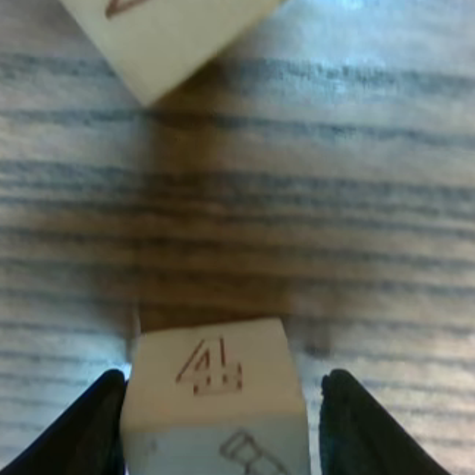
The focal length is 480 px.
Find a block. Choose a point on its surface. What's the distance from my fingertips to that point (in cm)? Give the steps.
Where the fingertips would meet: at (214, 396), depth ≈ 9.5 cm
Block: at (214, 417), depth ≈ 7.6 cm
Ahead = object depth - fingertip depth = 7.6 - 9.5 = -1.9 cm
Right of the fingertips ≈ 0.0 cm
Down from the fingertips ≈ -0.3 cm
Distance = √(ahead² + right² + down²) = √((-1.9)² + 0.0² + (-0.3)²) = 1.9 cm
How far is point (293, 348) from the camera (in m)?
0.10
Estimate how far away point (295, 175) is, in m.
0.09
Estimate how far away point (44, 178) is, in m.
0.09
